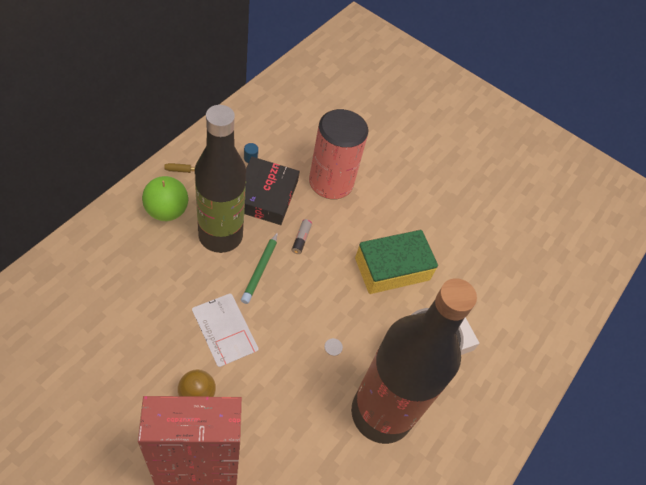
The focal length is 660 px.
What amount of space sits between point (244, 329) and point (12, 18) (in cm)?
55.0

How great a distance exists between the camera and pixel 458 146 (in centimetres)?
102.7

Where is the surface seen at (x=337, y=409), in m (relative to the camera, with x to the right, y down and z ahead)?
(0.018, 0.198, 0.777)

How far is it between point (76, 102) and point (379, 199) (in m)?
0.56

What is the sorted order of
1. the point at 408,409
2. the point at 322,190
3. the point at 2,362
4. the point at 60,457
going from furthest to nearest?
1. the point at 322,190
2. the point at 2,362
3. the point at 60,457
4. the point at 408,409

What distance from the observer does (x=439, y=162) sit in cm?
100.4

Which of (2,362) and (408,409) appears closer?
(408,409)

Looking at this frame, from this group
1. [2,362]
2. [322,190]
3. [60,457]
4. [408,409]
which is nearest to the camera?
[408,409]

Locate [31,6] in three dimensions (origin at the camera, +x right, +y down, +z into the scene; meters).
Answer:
(-0.415, -0.335, 0.934)

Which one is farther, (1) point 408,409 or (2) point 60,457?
(2) point 60,457

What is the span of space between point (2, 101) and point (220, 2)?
48.8 cm

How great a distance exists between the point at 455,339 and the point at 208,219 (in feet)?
1.18

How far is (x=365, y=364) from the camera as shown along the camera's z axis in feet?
2.67

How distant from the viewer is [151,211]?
85.1cm

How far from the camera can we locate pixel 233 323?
817 millimetres

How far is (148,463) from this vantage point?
616mm

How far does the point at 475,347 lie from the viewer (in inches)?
32.80

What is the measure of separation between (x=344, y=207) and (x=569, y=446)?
1.00 m

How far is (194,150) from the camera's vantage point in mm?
955

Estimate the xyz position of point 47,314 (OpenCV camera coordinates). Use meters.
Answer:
(-0.334, 0.087, 0.793)

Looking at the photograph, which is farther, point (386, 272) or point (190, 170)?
point (190, 170)

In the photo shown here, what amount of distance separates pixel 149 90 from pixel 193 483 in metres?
0.83

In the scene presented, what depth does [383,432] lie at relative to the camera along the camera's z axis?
72.6cm
